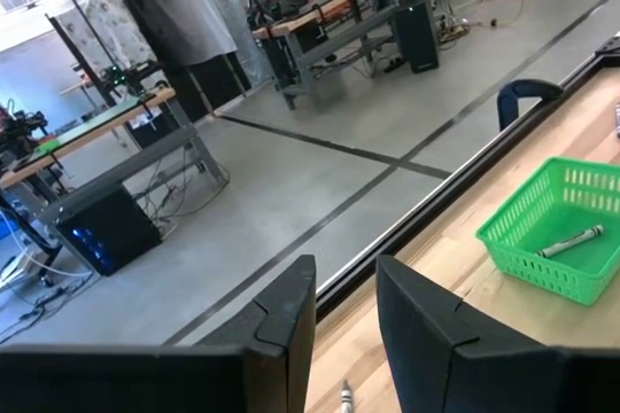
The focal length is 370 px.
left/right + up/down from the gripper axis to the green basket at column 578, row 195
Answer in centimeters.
right: 28 cm and down: 7 cm

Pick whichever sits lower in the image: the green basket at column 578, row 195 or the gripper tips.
the gripper tips

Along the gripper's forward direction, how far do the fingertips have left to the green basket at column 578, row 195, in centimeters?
30 cm

